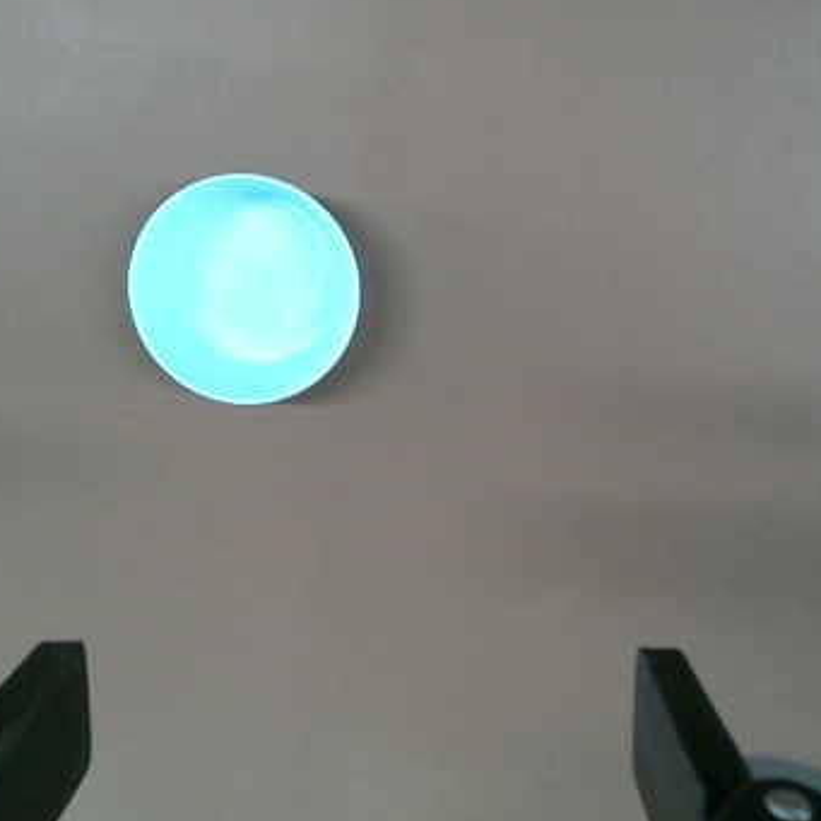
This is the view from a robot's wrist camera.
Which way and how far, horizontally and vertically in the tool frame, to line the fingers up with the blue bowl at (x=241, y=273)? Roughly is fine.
It's 9 cm left and 5 cm up.
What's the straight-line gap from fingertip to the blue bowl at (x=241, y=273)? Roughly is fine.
The fingertips are 38 cm from the blue bowl.
